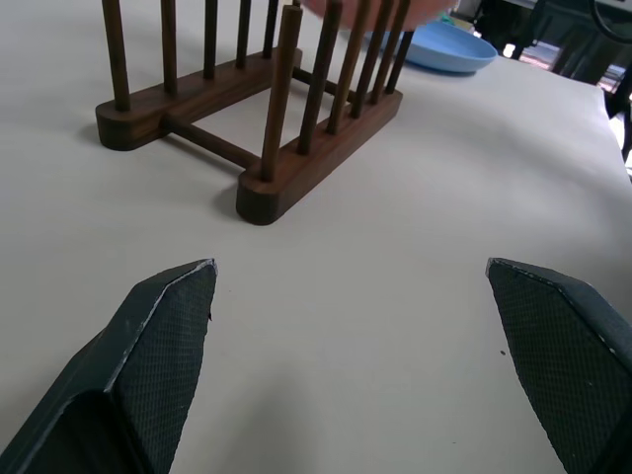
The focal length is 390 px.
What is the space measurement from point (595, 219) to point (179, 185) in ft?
0.980

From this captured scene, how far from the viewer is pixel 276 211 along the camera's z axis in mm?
200

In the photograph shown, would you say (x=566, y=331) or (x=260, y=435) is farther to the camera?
(x=260, y=435)

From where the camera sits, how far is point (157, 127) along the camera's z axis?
0.773 ft

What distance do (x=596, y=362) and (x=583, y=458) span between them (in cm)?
1.8

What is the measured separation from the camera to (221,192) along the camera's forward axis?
0.216 m

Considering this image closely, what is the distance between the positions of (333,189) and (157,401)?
19.3cm

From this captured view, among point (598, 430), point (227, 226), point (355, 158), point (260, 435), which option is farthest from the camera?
point (355, 158)

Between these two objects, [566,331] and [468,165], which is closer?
[566,331]

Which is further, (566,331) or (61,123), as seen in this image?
(61,123)

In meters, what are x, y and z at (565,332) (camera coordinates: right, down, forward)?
(0.046, 0.017, 0.071)

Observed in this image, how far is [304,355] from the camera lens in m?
0.149

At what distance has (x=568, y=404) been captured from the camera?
2.75 inches

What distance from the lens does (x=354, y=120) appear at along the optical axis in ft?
0.906

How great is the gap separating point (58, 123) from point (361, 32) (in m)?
0.188

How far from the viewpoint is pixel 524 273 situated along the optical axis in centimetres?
8.6

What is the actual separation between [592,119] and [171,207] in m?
0.552

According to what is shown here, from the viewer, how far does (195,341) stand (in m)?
0.085

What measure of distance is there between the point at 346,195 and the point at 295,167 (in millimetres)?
43

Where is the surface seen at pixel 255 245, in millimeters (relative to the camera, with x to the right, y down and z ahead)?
(-30, 3, 191)

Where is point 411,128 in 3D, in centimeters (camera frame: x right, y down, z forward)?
(8.3, -9.7, 34.3)

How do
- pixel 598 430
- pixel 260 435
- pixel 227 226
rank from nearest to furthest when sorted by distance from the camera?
pixel 598 430 → pixel 260 435 → pixel 227 226

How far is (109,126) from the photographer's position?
0.704 ft
